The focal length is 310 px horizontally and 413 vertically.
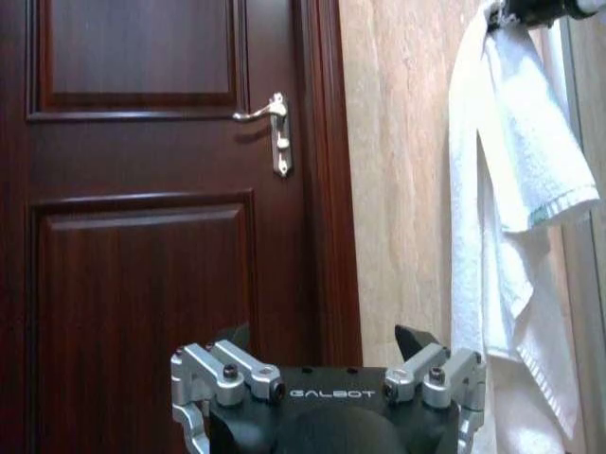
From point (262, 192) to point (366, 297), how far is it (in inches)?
10.74

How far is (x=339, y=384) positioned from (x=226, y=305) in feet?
1.745

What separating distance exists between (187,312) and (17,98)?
0.446 meters

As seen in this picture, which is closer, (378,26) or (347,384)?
(347,384)

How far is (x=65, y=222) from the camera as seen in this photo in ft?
1.949

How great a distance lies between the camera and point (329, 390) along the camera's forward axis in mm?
137

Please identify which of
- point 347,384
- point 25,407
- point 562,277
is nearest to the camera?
point 347,384

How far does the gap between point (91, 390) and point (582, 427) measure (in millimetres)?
970

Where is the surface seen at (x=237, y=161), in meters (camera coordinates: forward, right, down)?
(0.664, -0.150, -0.116)

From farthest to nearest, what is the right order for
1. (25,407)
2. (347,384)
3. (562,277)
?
(562,277) → (25,407) → (347,384)

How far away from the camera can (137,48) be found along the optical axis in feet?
2.125

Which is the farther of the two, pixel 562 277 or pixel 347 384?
pixel 562 277

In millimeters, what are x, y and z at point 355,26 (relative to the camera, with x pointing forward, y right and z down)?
(636, 99, -320)

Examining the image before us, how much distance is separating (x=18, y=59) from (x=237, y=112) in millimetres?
418

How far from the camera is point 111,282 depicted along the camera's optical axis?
60.0 centimetres

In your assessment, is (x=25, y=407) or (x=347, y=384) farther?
(x=25, y=407)

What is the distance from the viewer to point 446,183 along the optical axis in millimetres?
640

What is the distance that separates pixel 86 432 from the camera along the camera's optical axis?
57.6 cm

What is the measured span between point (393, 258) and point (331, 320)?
0.153 m

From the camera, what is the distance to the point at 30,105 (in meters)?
0.601

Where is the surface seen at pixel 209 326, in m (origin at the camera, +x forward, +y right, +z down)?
(0.626, -0.197, 0.141)

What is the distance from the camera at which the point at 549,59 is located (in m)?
0.682

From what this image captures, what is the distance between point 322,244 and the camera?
0.594m
